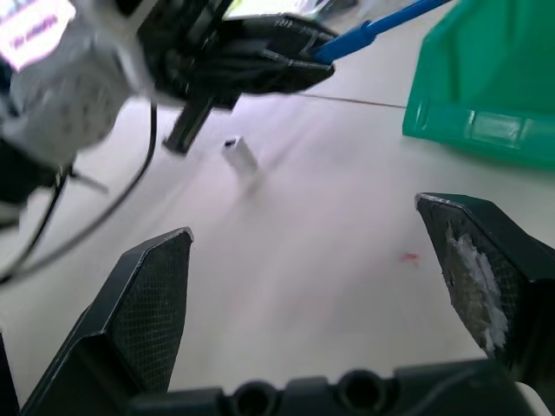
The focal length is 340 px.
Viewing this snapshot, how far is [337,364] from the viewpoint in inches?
6.87

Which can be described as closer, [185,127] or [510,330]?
[510,330]

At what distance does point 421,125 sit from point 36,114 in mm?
231

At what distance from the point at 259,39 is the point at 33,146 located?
14.8 cm

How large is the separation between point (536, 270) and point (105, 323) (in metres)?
0.07

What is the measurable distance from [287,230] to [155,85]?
13.0cm

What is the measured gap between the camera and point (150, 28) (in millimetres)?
148

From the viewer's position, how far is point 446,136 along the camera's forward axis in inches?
8.38

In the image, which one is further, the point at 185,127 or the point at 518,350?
the point at 185,127

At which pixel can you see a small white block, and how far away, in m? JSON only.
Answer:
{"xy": [241, 153], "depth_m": 0.297}

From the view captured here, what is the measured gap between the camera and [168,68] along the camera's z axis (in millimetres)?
160

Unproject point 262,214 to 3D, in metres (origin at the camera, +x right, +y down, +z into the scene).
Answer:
(-0.008, 0.005, 0.266)

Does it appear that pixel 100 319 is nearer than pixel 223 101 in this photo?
Yes

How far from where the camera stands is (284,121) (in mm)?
334

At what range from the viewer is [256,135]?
0.33 m

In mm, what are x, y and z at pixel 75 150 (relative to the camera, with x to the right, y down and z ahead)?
(-126, -37, 216)

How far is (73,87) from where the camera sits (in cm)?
19.2

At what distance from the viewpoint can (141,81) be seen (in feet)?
0.54
